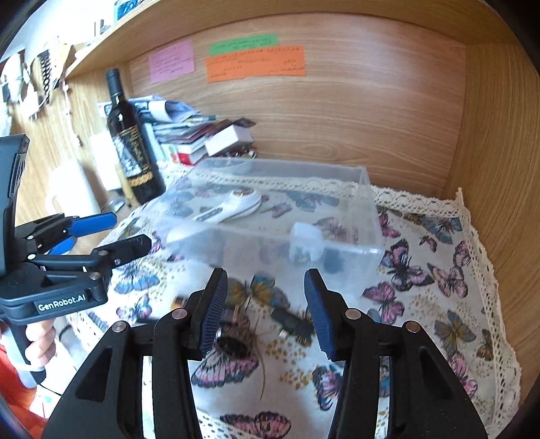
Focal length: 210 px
The distance between the lens and the point at (317, 84) is 308 mm.
The point at (313, 208) sits 321 mm from the camera.
From the look of it, the point at (342, 318) is 73 mm from the camera.
